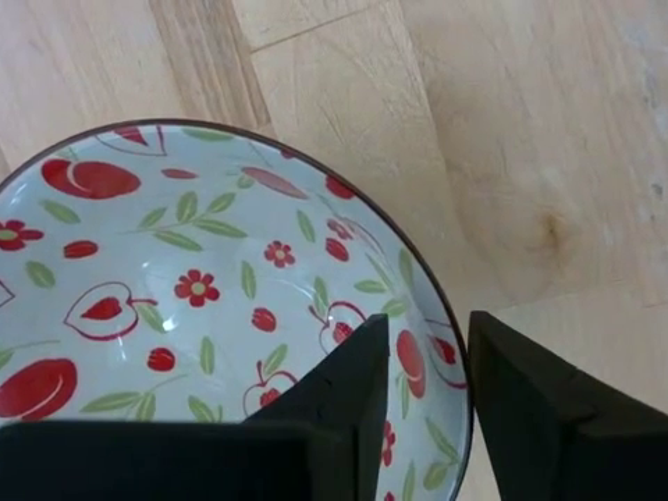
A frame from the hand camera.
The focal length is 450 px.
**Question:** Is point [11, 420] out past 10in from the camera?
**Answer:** nope

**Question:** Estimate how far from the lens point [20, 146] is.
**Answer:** 6in

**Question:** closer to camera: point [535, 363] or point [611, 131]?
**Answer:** point [535, 363]

